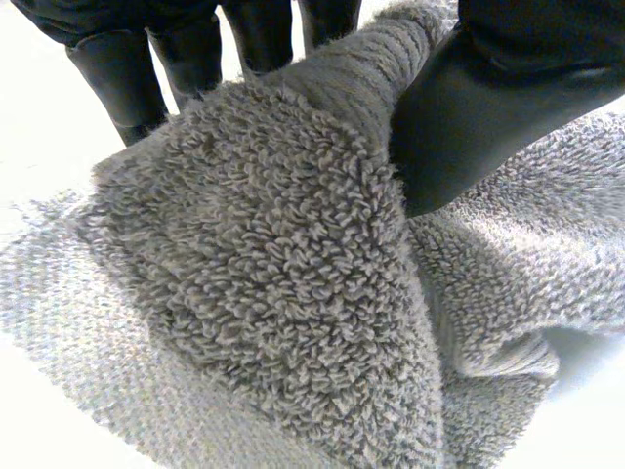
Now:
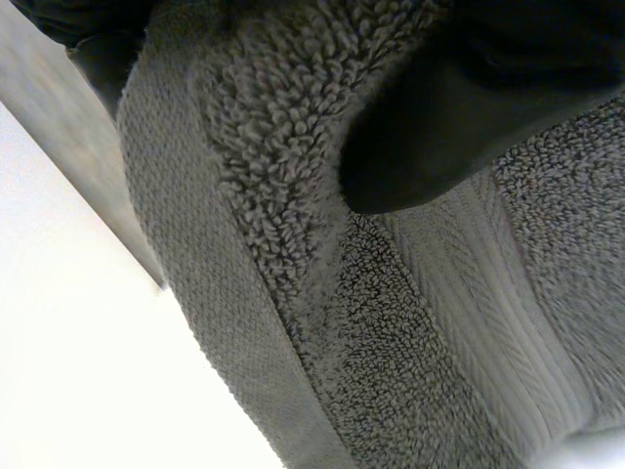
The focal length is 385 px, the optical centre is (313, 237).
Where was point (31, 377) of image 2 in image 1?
out of view
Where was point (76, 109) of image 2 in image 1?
out of view
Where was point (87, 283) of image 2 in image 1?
out of view
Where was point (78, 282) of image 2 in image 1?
out of view
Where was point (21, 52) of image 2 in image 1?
out of view
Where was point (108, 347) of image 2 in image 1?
out of view
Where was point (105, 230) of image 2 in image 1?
out of view
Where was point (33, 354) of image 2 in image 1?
out of view
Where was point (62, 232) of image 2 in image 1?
out of view
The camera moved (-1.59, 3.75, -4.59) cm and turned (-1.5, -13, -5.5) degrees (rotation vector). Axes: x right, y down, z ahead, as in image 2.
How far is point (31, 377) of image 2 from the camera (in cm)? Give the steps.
In image 1: out of view, so can't triangulate
Depth ≈ 37.7 cm
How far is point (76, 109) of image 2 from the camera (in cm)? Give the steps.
In image 1: out of view, so can't triangulate
Depth ≈ 61.6 cm
